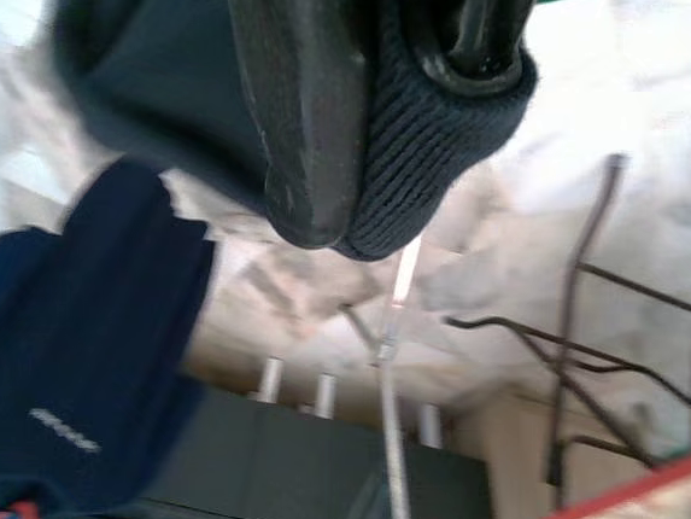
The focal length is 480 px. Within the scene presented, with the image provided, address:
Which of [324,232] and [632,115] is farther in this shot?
[632,115]

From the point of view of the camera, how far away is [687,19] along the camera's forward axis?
0.782m

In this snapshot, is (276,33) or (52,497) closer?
(276,33)

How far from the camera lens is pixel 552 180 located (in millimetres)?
959

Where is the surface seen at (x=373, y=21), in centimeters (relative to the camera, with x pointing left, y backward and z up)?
(-0.4, -7.1, 3.5)

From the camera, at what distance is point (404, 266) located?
3.160 ft

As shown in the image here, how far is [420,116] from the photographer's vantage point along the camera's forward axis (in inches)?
2.76

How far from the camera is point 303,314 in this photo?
1.279 meters

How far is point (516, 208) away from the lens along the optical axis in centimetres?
100.2

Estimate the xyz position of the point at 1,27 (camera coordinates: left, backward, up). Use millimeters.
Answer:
(609, -844, 411)

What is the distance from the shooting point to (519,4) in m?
0.068

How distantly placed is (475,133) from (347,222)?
2.4 centimetres

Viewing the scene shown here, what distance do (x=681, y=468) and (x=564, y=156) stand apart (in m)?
0.643

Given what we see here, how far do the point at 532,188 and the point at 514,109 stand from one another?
978 mm

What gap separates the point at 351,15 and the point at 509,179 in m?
0.957

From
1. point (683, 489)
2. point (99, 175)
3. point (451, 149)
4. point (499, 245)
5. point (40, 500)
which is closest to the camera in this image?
point (451, 149)

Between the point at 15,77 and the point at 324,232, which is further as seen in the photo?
the point at 15,77

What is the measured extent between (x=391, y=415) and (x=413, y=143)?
848 mm

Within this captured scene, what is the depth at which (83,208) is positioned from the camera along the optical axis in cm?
70.6

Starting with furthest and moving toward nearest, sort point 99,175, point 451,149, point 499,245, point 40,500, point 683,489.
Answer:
point 499,245 → point 99,175 → point 40,500 → point 683,489 → point 451,149

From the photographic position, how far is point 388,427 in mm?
846

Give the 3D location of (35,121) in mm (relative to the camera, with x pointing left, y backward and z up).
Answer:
(617, -942, 275)

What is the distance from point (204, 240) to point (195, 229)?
28 mm
